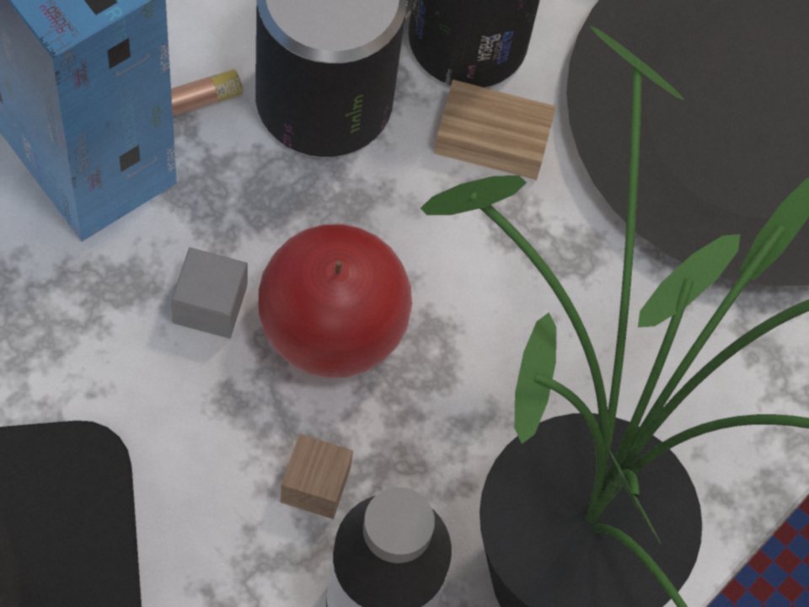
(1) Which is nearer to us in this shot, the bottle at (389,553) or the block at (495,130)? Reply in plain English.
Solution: The bottle, by the look of it.
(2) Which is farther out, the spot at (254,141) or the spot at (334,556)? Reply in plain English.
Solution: The spot at (254,141), by depth.
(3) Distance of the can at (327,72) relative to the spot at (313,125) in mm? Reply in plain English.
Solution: roughly 57 mm
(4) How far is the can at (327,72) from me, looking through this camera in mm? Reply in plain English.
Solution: The depth is 1050 mm.
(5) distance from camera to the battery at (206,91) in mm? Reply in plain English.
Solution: About 1135 mm from the camera.
